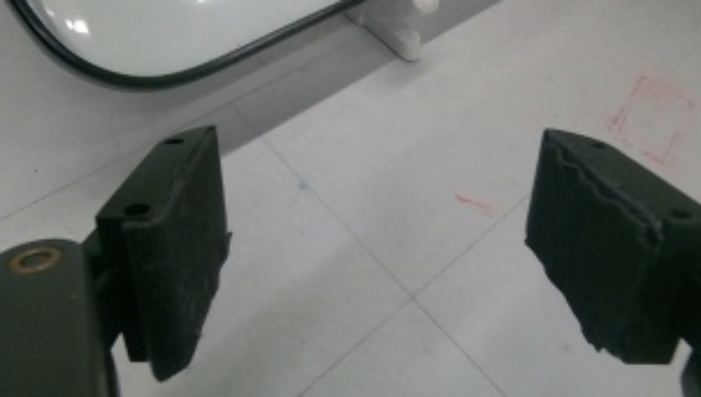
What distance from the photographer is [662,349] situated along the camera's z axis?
0.082 metres

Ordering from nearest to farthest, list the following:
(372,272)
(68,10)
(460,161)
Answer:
1. (68,10)
2. (372,272)
3. (460,161)

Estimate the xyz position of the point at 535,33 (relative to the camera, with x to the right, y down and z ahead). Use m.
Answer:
(0.082, -0.073, 0.225)

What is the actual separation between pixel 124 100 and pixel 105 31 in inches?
1.75

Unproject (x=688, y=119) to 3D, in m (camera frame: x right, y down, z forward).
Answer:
(0.141, -0.033, 0.210)

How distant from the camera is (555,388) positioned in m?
0.140

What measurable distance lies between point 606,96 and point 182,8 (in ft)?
0.553

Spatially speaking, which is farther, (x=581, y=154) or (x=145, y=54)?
(x=145, y=54)

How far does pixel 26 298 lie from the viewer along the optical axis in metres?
0.066

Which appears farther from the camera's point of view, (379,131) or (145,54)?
(379,131)

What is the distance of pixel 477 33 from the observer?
219mm

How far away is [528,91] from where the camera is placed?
0.205 meters

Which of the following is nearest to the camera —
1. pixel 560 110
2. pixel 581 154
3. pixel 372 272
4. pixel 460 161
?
pixel 581 154

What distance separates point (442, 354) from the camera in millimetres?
141

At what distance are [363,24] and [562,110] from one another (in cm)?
8.7

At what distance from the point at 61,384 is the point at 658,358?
0.088 m

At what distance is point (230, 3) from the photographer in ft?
0.487

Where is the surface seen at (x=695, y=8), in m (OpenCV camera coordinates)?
(0.174, -0.096, 0.256)

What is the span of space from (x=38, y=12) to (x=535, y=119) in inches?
6.53

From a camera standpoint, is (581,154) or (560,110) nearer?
(581,154)

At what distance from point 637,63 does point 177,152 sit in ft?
0.696

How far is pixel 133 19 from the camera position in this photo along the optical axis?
13.5 centimetres

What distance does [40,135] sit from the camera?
0.160m
